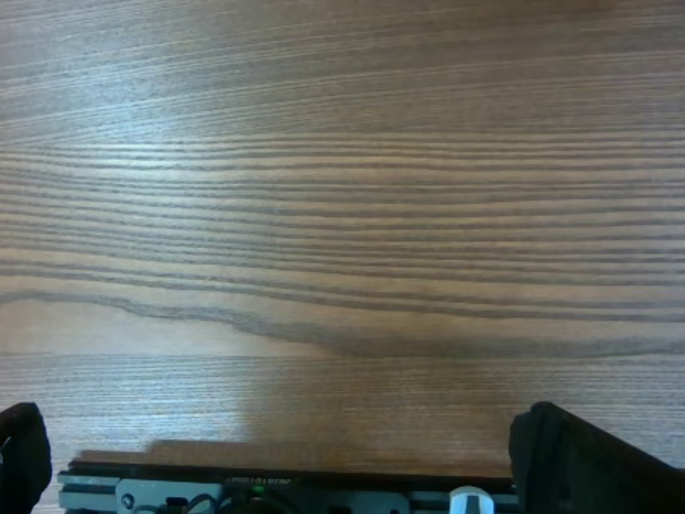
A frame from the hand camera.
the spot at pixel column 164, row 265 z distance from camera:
333 mm
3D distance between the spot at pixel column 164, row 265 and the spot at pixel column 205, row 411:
108 mm
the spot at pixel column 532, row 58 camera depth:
314 mm
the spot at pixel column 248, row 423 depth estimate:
342 mm
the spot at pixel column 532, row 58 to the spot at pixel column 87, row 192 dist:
305 mm
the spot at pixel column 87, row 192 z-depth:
329 mm
